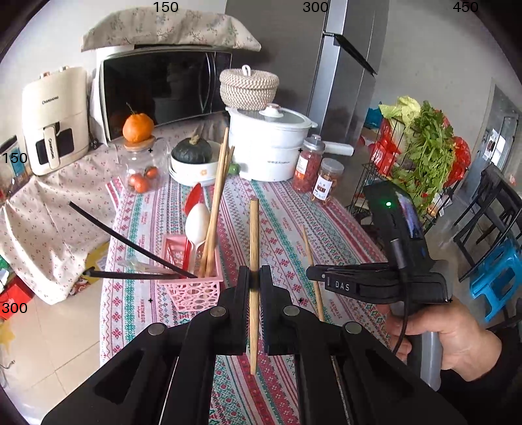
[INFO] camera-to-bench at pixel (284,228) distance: 0.447 m
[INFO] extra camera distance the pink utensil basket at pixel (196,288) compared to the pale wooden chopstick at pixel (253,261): 0.107 m
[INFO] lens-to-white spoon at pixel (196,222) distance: 0.251 m
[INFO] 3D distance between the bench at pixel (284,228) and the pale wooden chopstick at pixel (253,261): 0.325 m
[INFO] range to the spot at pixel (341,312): 0.304 m
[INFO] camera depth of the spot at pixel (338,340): 0.063 m
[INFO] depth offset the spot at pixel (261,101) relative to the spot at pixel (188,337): 0.427 m
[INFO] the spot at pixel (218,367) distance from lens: 0.223 m
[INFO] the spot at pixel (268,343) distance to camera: 0.066 m
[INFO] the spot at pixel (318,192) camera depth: 0.506 m
